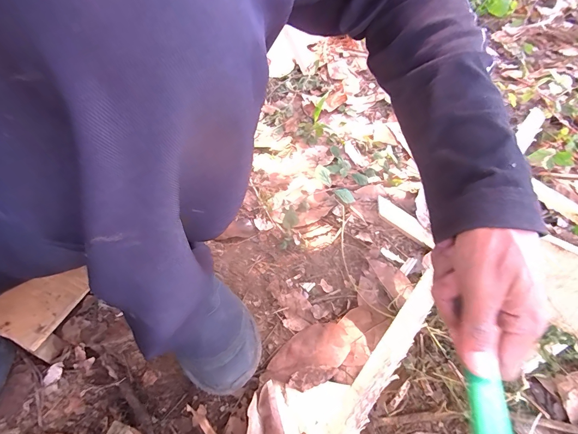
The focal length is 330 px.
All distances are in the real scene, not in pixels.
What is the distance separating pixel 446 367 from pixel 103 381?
0.435 meters

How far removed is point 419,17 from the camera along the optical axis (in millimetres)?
265

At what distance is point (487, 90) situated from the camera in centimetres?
24.5

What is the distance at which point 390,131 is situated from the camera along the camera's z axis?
0.719 m

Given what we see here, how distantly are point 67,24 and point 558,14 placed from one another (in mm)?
1545

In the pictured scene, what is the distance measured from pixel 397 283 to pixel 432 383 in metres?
0.134

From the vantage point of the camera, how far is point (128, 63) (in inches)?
3.69

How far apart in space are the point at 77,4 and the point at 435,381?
0.475m

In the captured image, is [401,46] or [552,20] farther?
[552,20]

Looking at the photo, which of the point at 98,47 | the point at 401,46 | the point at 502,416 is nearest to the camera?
the point at 98,47

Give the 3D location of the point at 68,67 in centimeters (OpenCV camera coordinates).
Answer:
(-5.9, -4.0, 8.8)

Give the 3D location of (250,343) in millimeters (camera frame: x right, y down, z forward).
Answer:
(-48, 157, 406)

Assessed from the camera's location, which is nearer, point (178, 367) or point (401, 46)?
point (401, 46)

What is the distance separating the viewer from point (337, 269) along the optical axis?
1.718 feet

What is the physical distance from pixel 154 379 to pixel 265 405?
0.501 feet

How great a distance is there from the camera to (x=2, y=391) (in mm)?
400

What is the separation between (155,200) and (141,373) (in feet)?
1.248

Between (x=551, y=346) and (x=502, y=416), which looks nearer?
(x=502, y=416)

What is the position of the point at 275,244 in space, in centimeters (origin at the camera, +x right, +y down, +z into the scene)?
(-2.3, 4.6, 55.4)

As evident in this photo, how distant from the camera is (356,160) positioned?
2.217 ft

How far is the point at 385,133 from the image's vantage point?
72.2 centimetres

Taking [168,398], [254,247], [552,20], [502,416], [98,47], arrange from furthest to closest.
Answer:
[552,20] > [254,247] > [168,398] > [502,416] > [98,47]

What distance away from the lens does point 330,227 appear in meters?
0.571
